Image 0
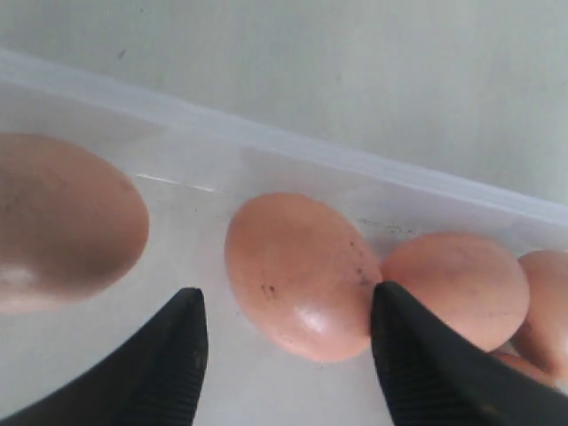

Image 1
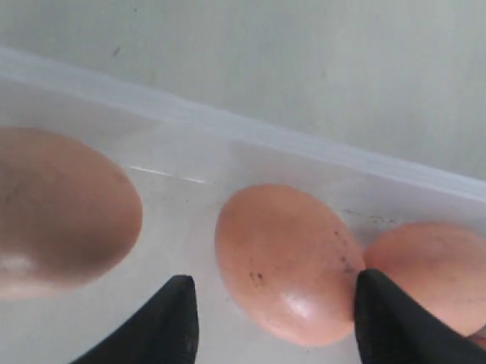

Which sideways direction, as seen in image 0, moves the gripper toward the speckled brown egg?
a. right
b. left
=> a.
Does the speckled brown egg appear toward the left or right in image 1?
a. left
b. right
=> b.
